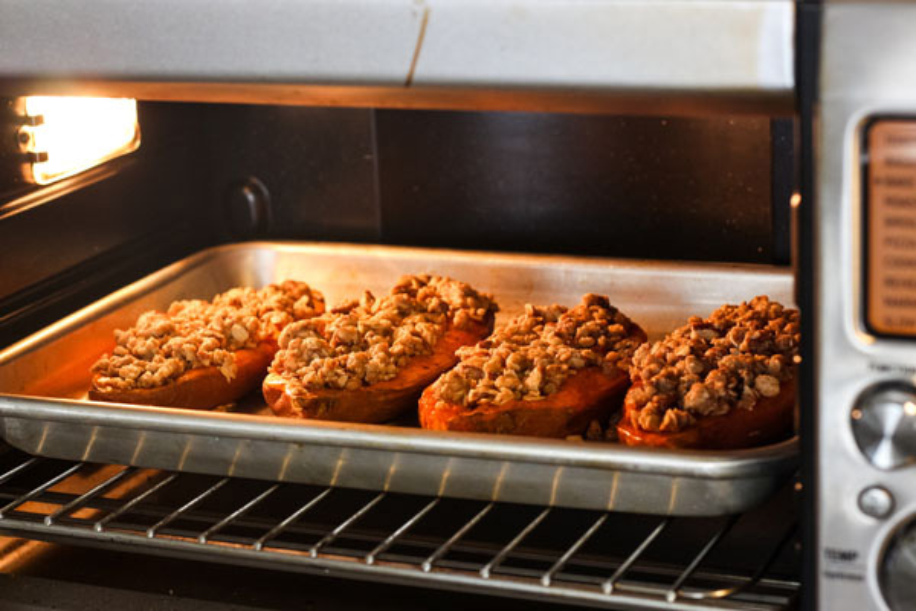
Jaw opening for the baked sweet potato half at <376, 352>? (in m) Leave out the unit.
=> 0.054
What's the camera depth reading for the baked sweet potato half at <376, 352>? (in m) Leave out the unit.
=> 0.867
